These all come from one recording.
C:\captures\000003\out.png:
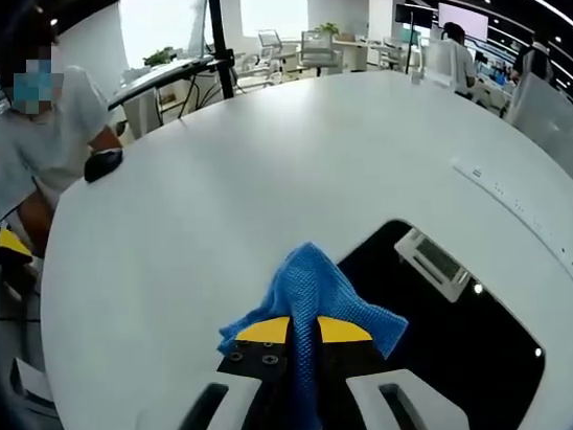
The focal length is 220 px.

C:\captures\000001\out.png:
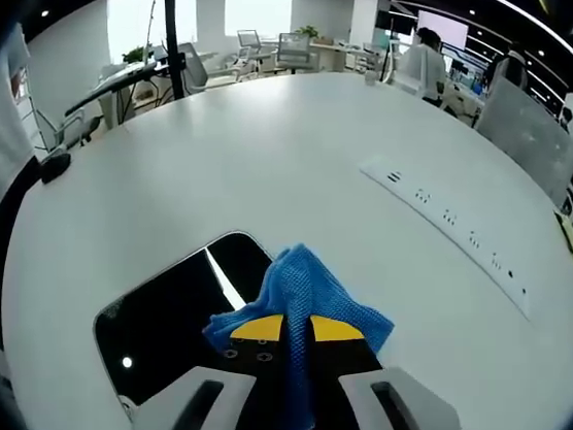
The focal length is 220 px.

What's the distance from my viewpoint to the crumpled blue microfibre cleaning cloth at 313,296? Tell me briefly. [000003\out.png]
The crumpled blue microfibre cleaning cloth at 313,296 sits about 11.8 cm away.

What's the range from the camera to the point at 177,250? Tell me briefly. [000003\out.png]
18.7 cm from the camera.

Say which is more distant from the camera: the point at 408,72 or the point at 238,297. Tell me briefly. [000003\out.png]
That would be the point at 408,72.

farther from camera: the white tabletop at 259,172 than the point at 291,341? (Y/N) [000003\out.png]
Y

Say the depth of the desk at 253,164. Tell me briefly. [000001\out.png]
I'd estimate 25.1 cm.

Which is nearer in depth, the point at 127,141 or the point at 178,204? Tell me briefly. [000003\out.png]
The point at 178,204, it seems.

